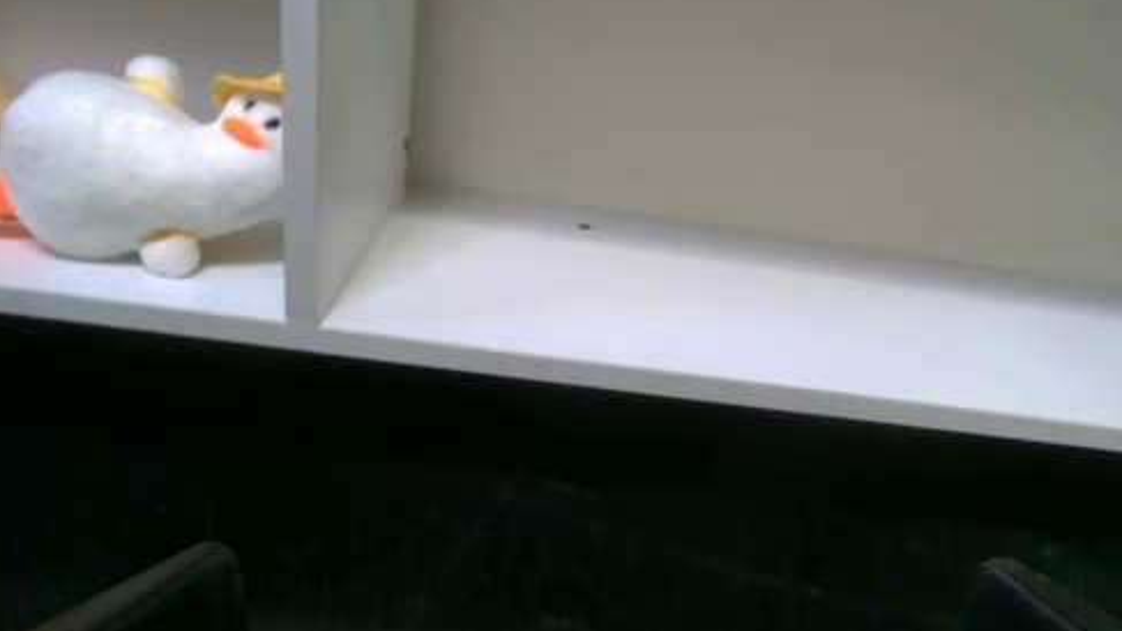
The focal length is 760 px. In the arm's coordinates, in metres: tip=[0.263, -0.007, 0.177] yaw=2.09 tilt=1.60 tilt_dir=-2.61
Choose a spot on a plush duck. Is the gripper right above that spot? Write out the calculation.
Plush duck: at (127, 166)
Going straight down, the gripper lands: below the picture
Error right in the picture ~ -0.189 m
Error up in the picture ~ 0.210 m
Picture right, in the arm's axes = (cos(yaw), sin(yaw)) = (cos(2.09), sin(2.09)) = (-0.496, 0.868)
Picture up, in the arm's axes = (-sin(yaw), cos(yaw)) = (-0.868, -0.496)
Move = error right * picture right + error up * picture up = -0.189 * (-0.496, 0.868) + 0.210 * (-0.868, -0.496) = (-0.089, -0.268) m
Target = tip + move = (0.263, -0.007) + (-0.089, -0.268) = (0.174, -0.275) m
Distance to move = sqrt((-0.089)**2 + (-0.268)**2) = 0.282 m
Lined up (within 0.02 m)? 0.282 >= 0.02, so no
